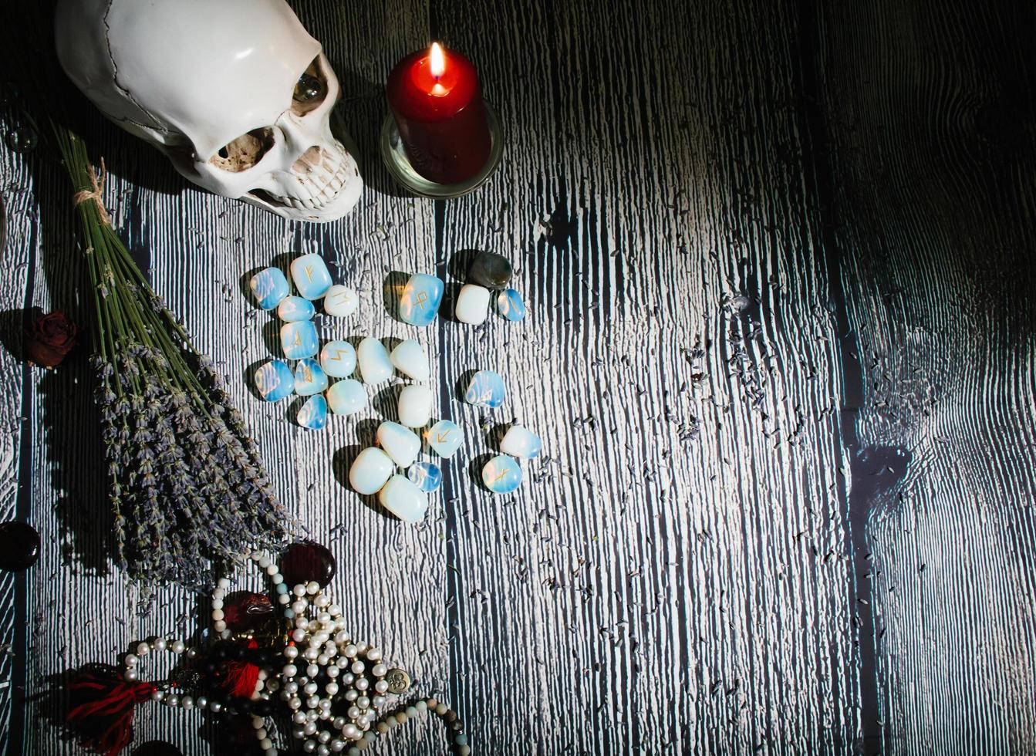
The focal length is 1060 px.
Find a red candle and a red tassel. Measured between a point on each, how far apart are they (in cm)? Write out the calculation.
Red candle: at (440, 114), depth ≈ 50.9 cm
Red tassel: at (103, 707), depth ≈ 55.0 cm
Gap across the image ≈ 34.8 cm
Depth gap = 55.0 - 50.9 = 4.1 cm
Total distance = √(gap across the image² + depth gap²) = √(34.8² + 4.1²) = 35.0 cm
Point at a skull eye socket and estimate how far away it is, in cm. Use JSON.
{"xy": [244, 150], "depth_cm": 52.5}
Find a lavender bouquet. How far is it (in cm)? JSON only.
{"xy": [166, 419], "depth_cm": 53.1}
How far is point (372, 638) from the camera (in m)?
0.57
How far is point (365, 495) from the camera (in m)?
0.57
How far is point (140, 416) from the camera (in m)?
0.53
